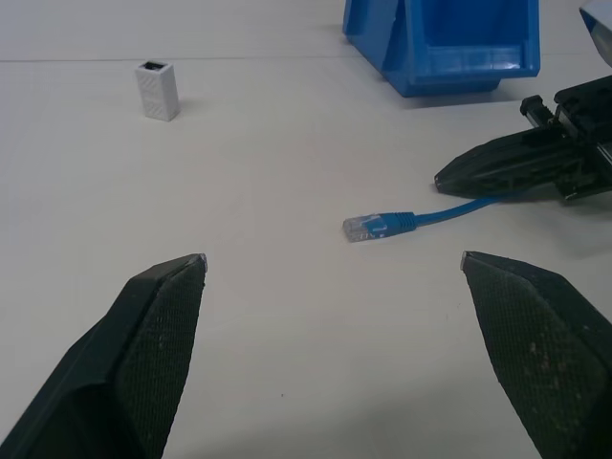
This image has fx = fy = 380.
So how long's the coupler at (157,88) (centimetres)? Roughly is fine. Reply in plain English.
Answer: Physically, the coupler at (157,88) is about 4 centimetres in length.
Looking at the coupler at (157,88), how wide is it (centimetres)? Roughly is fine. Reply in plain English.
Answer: To fit around the coupler at (157,88), the fingers should spread 2 centimetres.
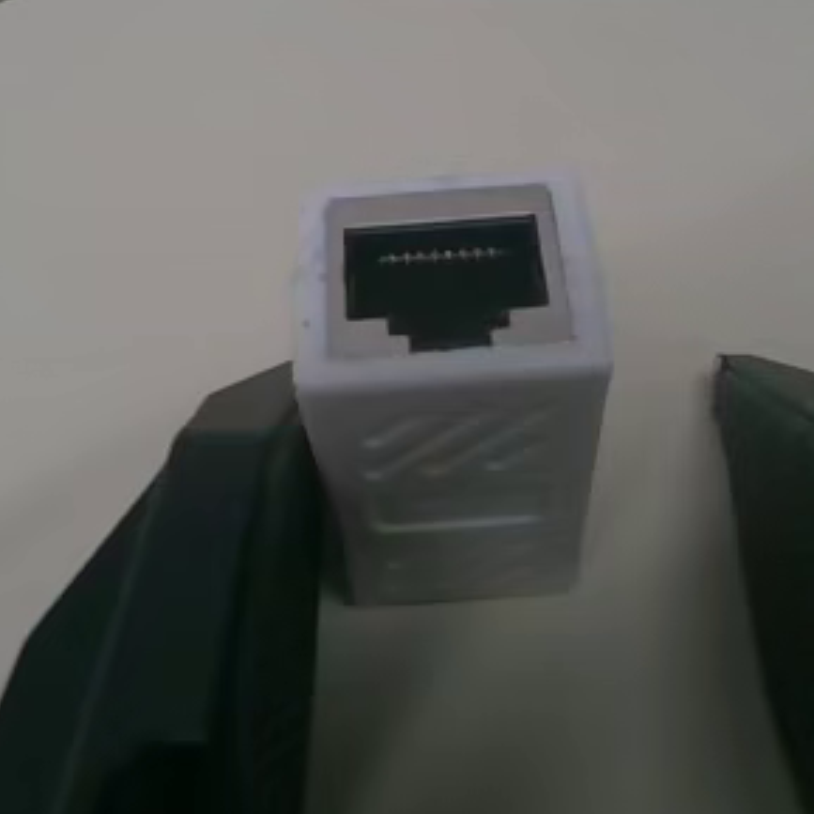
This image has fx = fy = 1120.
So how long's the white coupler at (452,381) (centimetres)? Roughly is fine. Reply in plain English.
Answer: Physically, the white coupler at (452,381) is about 3 centimetres in length.
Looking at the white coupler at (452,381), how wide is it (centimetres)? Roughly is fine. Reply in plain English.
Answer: To fit around the white coupler at (452,381), the fingers should spread 2 centimetres.
